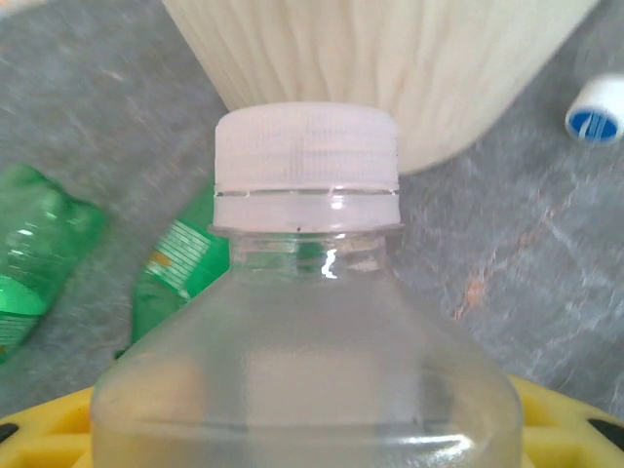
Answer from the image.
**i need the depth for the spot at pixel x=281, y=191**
7.8 centimetres.

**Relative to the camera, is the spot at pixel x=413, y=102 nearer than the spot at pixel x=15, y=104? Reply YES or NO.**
YES.

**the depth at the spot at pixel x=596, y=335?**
20.8 centimetres.

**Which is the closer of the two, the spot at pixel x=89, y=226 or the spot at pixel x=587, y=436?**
The spot at pixel x=587, y=436.

